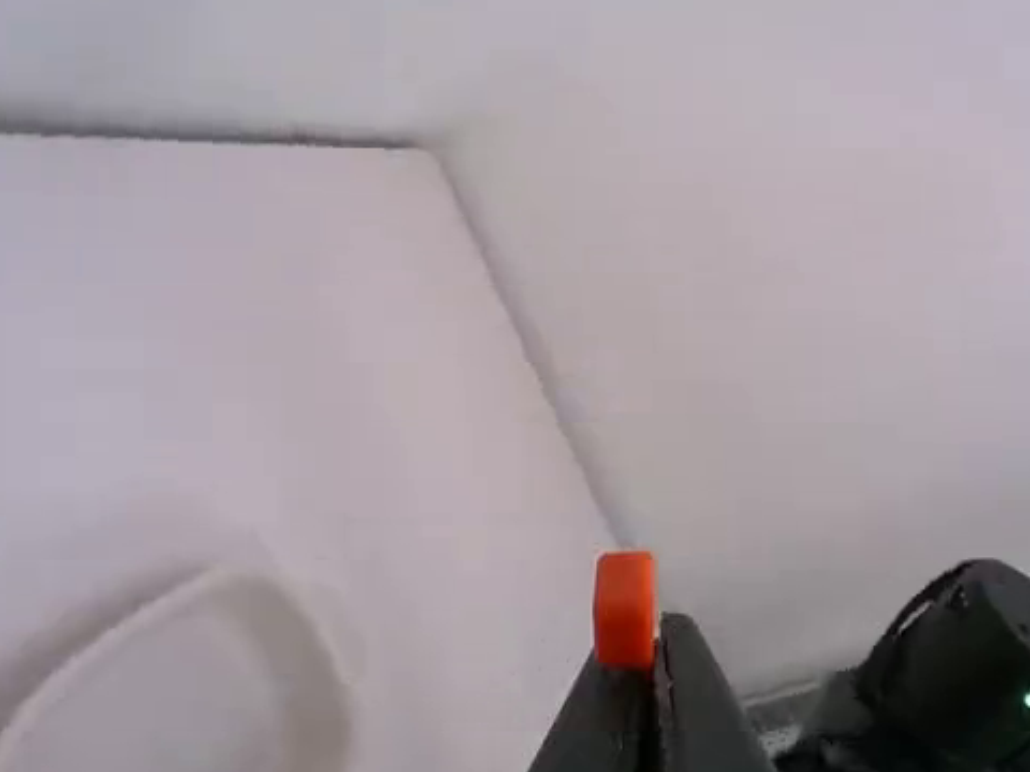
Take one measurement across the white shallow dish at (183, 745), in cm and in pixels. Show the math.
Physical span ≈ 16.4 cm
Opposite edges: (11, 719), (348, 719)
Span in pixels = 348 - 11 = 337 px
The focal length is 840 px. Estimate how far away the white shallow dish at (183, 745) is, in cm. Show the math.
Depth = focal length * physical span / span in pixels = 840 * 16.4 / 337 = 40.9 cm
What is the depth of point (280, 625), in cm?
47.1
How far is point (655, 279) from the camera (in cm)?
95.7
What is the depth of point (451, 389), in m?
0.807
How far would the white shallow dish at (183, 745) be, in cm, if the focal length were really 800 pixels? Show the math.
Depth = focal length * physical span / span in pixels = 800 * 16.4 / 337 = 38.9 cm
